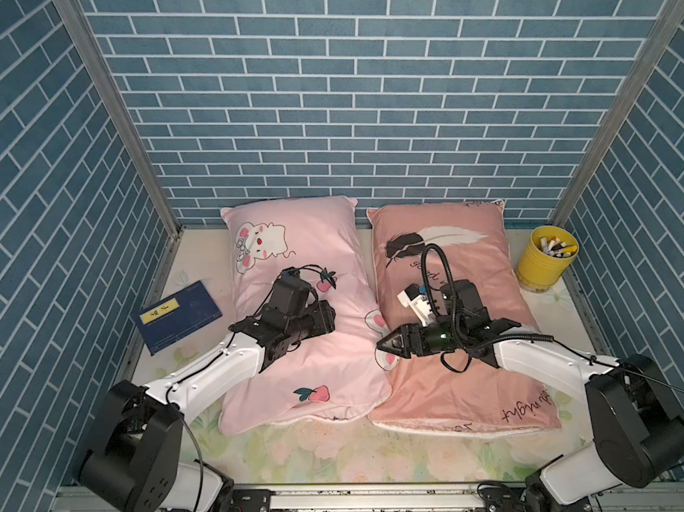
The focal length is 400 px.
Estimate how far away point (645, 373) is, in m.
0.475
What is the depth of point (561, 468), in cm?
60.7
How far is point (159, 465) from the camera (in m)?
0.430
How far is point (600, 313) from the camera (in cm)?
106.1
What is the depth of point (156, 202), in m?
1.167
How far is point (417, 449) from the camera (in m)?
0.830
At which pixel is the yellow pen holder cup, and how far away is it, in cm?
(547, 253), 99.4 cm
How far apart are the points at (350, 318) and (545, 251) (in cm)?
52.2
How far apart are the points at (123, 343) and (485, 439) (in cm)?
88.7
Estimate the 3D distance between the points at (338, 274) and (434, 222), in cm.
35.3
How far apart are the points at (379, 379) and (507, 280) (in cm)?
43.9
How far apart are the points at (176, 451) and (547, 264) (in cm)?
89.8
